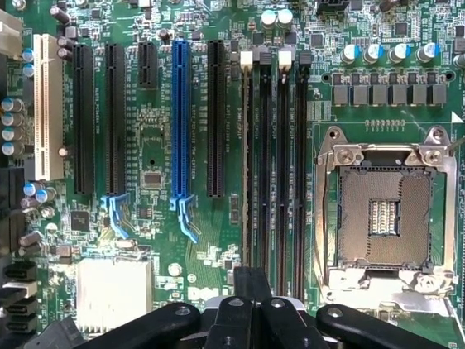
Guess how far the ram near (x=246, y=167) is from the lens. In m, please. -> 0.172 m
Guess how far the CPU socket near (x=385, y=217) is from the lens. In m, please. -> 0.185 m
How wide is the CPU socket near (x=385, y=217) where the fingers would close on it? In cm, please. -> 7.9 cm
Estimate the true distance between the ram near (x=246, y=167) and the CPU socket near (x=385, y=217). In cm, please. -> 8.7 cm
